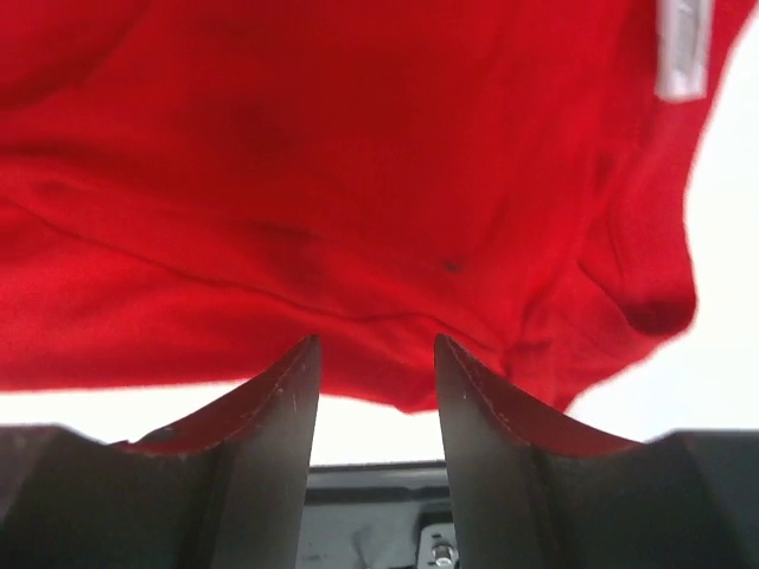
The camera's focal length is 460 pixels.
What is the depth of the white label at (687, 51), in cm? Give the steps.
True size ≈ 1.1 cm
Opposite edges: (659, 51), (707, 51)
Size in the image = 707 − 659 = 48 px
Distance = focal length × true size ÷ size in the image = 460 × 1.1 ÷ 48 = 10.5 cm
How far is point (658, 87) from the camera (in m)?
0.125
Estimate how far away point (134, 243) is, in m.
0.140
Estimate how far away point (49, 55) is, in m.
0.111
